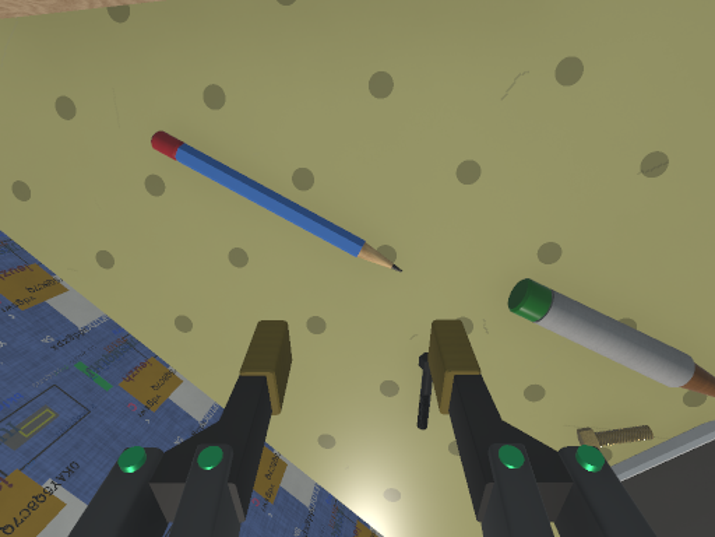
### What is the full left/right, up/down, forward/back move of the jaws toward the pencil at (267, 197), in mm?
36 millimetres left, 28 millimetres up and 52 millimetres forward

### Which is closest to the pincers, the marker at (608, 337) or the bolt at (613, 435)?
the marker

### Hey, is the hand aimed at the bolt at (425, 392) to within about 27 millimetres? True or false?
false

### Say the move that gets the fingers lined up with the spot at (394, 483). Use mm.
18 millimetres right and 114 millimetres down

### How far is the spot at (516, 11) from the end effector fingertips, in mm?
roughly 120 millimetres

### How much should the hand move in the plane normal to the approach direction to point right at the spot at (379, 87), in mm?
7 millimetres right and 66 millimetres up

